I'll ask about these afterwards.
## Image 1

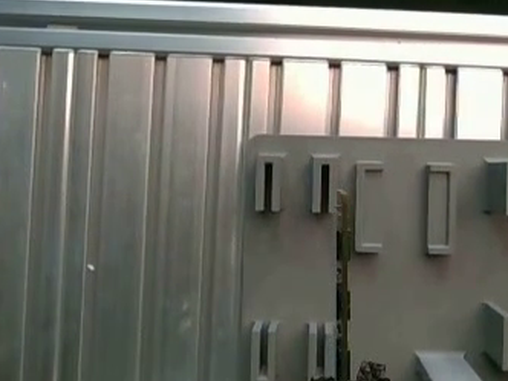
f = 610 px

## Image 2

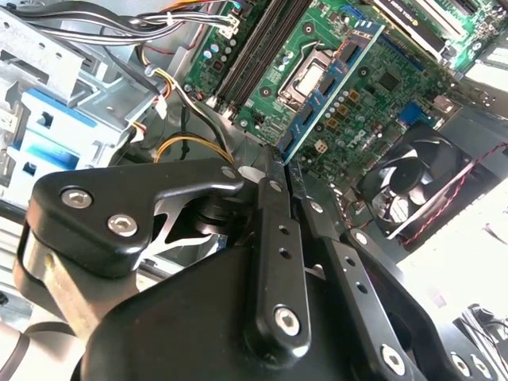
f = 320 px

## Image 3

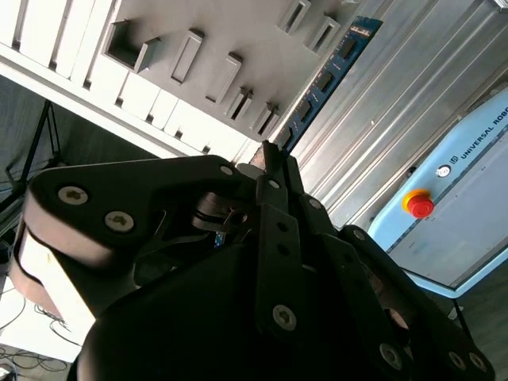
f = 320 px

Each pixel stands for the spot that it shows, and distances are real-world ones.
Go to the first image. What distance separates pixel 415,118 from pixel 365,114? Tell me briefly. Pixel 415,118 and pixel 365,114 are 3.4 centimetres apart.
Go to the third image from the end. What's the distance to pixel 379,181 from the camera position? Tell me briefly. The camera depth at pixel 379,181 is 39.1 centimetres.
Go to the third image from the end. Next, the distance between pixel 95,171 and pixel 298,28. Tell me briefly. The distance of pixel 95,171 from pixel 298,28 is about 16.9 centimetres.
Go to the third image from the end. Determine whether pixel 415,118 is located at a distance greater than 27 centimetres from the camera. Yes.
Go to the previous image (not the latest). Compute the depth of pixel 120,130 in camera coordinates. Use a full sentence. Relative to the camera, pixel 120,130 sits at a depth of 21.8 centimetres.
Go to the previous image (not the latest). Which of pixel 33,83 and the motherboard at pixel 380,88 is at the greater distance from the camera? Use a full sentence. Comparing pixel 33,83 with the motherboard at pixel 380,88, the object at greater depth is the motherboard at pixel 380,88.
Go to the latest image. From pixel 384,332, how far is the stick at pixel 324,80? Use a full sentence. The segment joining pixel 384,332 and the stick at pixel 324,80 has a length of 12.2 centimetres.
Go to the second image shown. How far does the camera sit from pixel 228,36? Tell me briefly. The camera sees pixel 228,36 at a depth of 29.3 centimetres.
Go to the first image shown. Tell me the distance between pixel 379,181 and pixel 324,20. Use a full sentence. In the real scene, pixel 379,181 and pixel 324,20 are separated by 11.4 centimetres, point to point.
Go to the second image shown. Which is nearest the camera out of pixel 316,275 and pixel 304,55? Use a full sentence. Between pixel 304,55 and pixel 316,275, the nearer to the camera turns out to be pixel 316,275.
